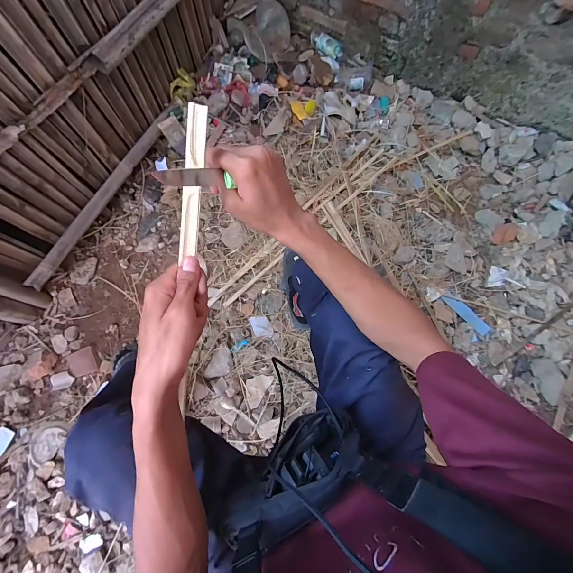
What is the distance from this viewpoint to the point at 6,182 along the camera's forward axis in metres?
0.822

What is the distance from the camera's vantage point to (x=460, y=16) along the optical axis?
1041 millimetres

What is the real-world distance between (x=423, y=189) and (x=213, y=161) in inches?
42.52

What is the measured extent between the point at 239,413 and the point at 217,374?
14.0 centimetres

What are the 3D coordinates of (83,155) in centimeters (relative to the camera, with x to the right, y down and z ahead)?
(-65.5, -42.3, 96.9)

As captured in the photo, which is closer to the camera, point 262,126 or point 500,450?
point 500,450

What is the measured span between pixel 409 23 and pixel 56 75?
1.189 meters

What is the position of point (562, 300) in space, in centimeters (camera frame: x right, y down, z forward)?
(98.6, 4.8, 107.4)

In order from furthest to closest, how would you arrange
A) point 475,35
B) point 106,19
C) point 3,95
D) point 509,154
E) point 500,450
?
point 509,154, point 475,35, point 106,19, point 3,95, point 500,450

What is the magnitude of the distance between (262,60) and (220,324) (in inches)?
43.04

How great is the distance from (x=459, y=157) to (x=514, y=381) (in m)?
0.888

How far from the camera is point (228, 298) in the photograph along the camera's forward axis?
104.0cm

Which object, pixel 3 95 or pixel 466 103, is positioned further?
pixel 466 103

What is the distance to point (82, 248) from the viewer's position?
1.123m

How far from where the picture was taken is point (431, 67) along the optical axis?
120.6 cm

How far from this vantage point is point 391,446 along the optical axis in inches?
19.61

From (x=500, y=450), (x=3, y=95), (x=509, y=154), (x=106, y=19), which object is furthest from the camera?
(x=509, y=154)

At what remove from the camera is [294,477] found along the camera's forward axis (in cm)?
42.7

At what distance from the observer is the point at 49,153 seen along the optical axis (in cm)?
88.0

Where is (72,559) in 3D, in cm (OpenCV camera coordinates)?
(-60.7, 77.3, 85.2)

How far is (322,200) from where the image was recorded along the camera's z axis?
3.683 ft

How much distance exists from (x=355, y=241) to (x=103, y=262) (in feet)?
3.053

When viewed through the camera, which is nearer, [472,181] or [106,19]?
[106,19]
